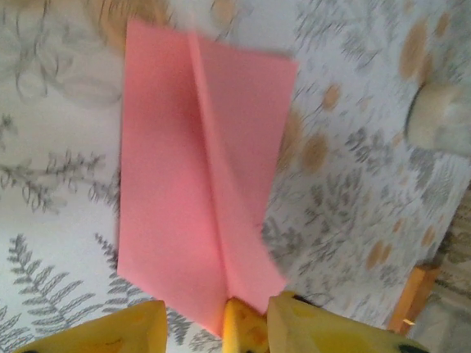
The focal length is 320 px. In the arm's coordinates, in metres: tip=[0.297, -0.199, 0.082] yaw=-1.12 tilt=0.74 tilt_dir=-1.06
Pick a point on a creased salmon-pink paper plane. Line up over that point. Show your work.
Creased salmon-pink paper plane: at (206, 102)
Where the gripper would land: (118, 235)
Gap right in the picture ≈ 0.048 m
Gap up in the picture ≈ 0.051 m
Picture right, in the arm's axes = (cos(yaw), sin(yaw)) = (cos(-1.12), sin(-1.12)) = (0.436, -0.900)
Picture up, in the arm's axes = (-sin(yaw), cos(yaw)) = (0.900, 0.436)
Move = gap right * picture right + gap up * picture up = 0.048 * (0.436, -0.900) + 0.051 * (0.900, 0.436) = (0.067, -0.021) m
New position = tip + move = (0.297, -0.199) + (0.067, -0.021) = (0.364, -0.220) m
Distance to move = sqrt(0.067^2 + (-0.021)^2) = 0.070 m
Lined up to begin with (within 0.02 m)? 0.070 >= 0.02, so no
